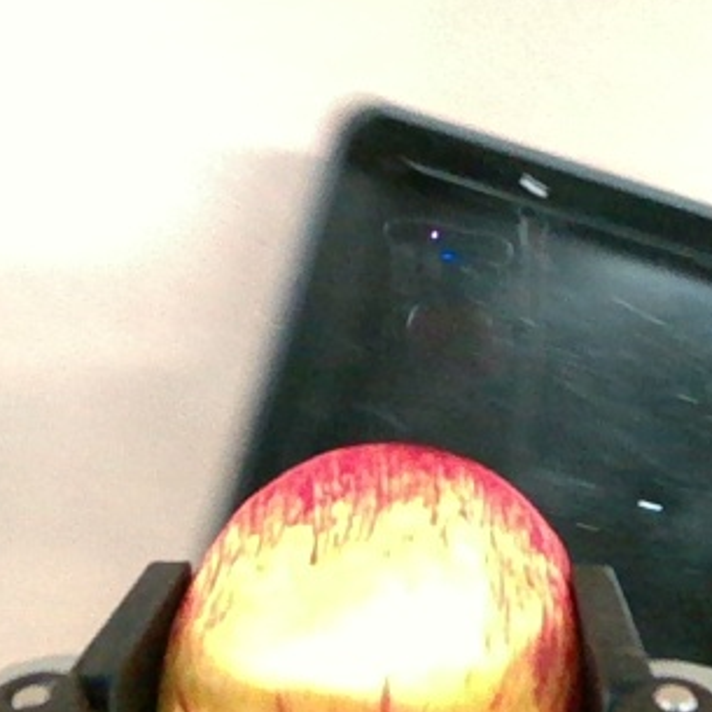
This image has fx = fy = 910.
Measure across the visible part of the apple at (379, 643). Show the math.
True size ≈ 6.1 cm
Edge pixels: (169, 643), (580, 643)
Size in the image = 580 − 169 = 411 px
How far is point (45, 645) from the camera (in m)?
0.39
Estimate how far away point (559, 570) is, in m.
0.14
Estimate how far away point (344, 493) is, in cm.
14.4
